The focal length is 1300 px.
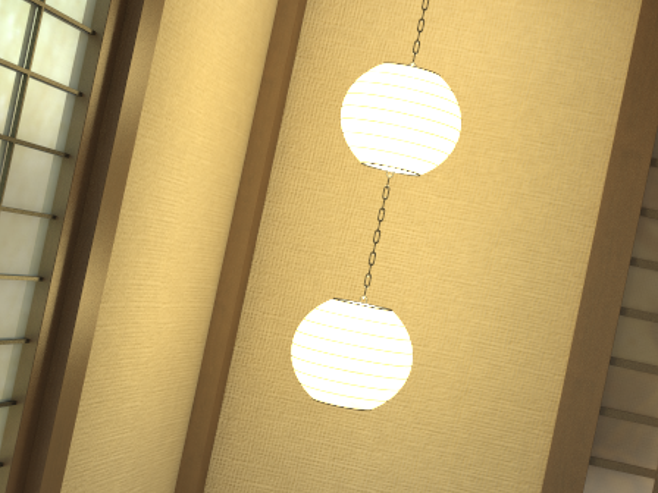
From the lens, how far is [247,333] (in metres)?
4.66

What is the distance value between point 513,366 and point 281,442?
859mm

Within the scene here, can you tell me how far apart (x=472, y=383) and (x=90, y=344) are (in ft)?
5.09

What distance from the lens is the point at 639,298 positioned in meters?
4.52

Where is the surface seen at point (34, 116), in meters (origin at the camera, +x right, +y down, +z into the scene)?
(-0.65, -0.29, 3.01)

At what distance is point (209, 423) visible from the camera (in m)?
4.57

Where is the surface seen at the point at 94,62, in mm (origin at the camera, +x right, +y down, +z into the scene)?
(-553, -440, 3208)

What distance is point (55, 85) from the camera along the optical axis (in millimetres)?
3059

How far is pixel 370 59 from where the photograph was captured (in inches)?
182

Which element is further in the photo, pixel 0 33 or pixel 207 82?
pixel 207 82

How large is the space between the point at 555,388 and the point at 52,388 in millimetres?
1848

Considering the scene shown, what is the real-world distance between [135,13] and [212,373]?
163cm

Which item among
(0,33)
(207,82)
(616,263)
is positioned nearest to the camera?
(0,33)

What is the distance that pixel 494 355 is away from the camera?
4483mm

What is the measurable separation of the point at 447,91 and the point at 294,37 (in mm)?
960

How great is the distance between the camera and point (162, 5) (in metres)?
3.42

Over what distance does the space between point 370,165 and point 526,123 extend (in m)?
0.79

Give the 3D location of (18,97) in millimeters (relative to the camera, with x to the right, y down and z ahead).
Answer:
(-664, -321, 2920)

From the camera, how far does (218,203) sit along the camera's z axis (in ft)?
14.4

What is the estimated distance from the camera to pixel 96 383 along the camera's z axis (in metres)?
3.66

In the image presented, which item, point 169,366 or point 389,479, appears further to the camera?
point 389,479

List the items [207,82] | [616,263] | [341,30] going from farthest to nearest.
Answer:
[341,30] → [616,263] → [207,82]
